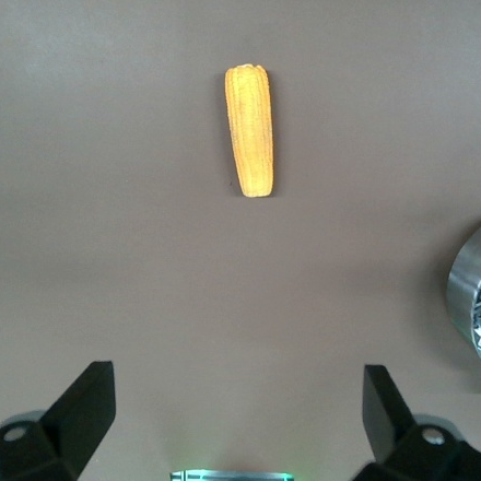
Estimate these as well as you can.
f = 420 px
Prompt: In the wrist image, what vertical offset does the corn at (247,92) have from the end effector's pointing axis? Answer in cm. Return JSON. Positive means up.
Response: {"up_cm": 16.6}

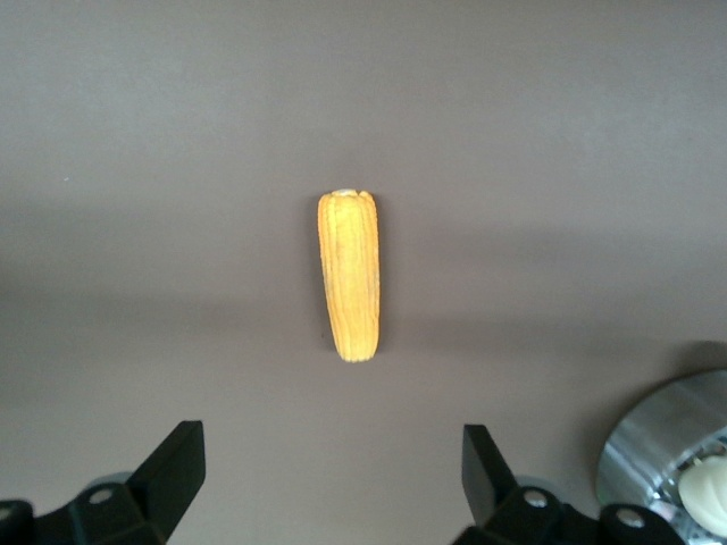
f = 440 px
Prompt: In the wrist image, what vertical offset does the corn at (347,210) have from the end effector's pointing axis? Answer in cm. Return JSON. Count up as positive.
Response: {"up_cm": 8.8}

